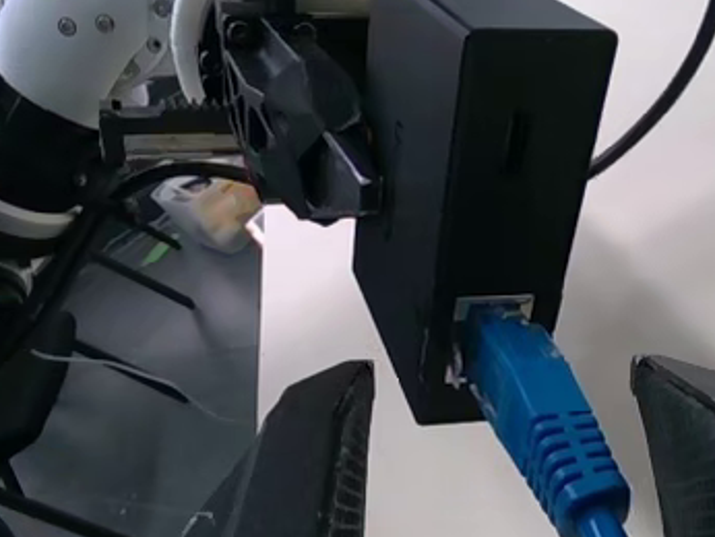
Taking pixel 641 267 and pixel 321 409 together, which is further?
pixel 641 267

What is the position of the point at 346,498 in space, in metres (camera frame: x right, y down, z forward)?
(-0.001, 0.021, 0.073)

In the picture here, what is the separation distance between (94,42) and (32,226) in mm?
72

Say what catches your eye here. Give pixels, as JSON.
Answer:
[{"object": "blue Ethernet cable", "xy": [565, 436]}]

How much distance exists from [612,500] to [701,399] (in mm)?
16

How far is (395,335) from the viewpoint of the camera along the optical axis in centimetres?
13.0

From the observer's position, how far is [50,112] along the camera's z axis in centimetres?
26.8

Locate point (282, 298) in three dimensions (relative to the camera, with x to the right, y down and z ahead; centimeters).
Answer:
(-4.0, 1.6, 43.9)

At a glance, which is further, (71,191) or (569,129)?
(71,191)

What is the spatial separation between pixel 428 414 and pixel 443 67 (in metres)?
0.052

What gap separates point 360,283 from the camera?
143 mm

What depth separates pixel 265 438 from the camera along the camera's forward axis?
76 mm

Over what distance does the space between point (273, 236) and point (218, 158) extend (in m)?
0.289

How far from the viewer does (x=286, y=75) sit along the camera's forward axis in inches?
5.74

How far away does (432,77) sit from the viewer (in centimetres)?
11.0

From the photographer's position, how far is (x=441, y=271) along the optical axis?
11.2 cm

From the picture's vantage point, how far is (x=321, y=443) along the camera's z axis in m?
0.074

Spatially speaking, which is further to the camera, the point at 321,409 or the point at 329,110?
the point at 329,110
